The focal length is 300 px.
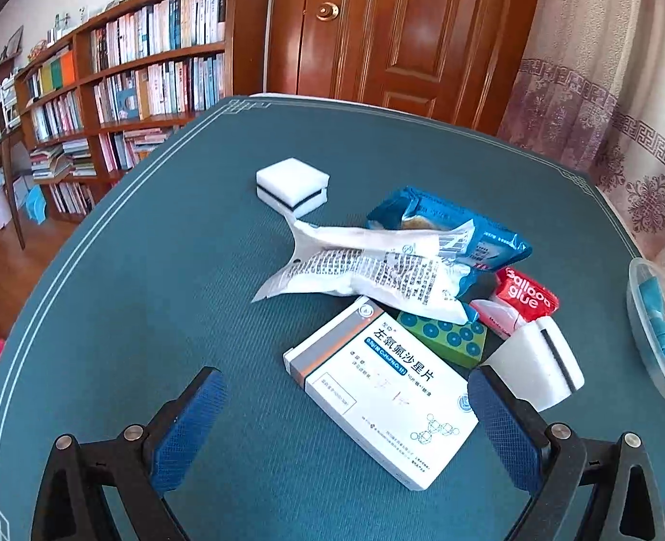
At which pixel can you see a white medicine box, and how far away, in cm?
[385,392], 14.0 cm

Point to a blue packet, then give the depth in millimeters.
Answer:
[460, 216], 169 millimeters

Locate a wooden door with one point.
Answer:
(409,27)

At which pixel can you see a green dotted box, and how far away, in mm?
(448,337), 169 mm

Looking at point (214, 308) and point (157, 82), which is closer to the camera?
point (214, 308)

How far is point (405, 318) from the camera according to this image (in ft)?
0.582

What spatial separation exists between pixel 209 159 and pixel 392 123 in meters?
0.287

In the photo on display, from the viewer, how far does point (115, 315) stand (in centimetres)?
17.5

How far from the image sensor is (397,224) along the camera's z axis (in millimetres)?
189

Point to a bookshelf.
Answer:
(122, 90)

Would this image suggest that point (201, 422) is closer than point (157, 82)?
Yes

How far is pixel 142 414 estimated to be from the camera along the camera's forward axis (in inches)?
5.28

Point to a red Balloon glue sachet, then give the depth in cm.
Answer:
(527, 301), 18.2 cm

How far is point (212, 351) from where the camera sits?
0.168 metres

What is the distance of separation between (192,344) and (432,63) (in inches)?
40.21

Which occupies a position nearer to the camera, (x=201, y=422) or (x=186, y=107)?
(x=201, y=422)

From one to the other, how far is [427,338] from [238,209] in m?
0.195

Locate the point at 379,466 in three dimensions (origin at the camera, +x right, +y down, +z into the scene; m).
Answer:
(0.023, 0.103, 0.130)

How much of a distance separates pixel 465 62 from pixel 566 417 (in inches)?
40.12

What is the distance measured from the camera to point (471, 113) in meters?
0.844

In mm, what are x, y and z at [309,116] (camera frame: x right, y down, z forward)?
(-39, -241, 419)

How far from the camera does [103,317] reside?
17.2cm

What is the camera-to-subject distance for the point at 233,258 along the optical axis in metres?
0.218
